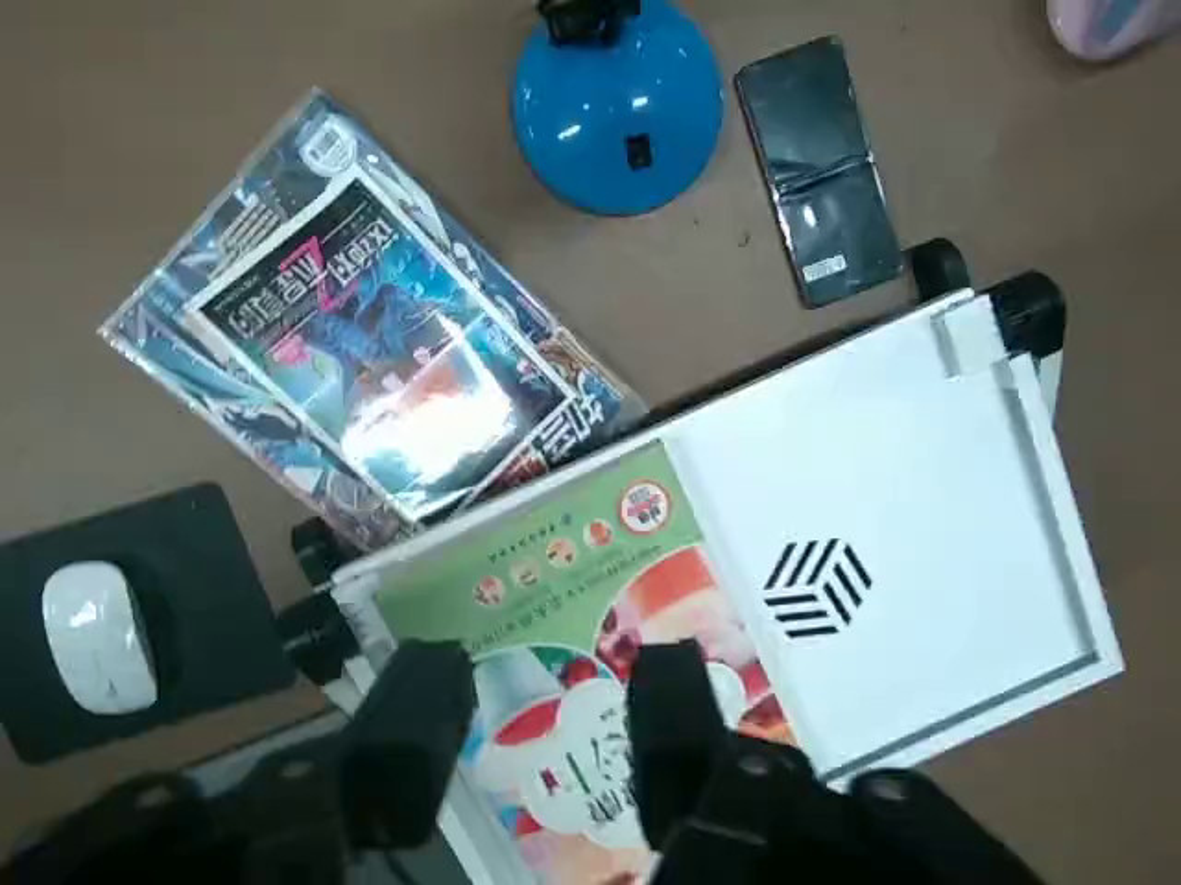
Determine the physical width of the black phone. Answer in centimetres. Round it. Answer in JSON.
Answer: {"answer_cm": 7}
I'm curious how long the black phone is. Answer in centimetres. Round it. Answer in JSON.
Answer: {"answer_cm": 17}
How far into the scene is the small dark square at pixel (637,142), counting from the camera? Answer in centimetres. Round it. Answer in JSON.
Answer: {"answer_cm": 44}
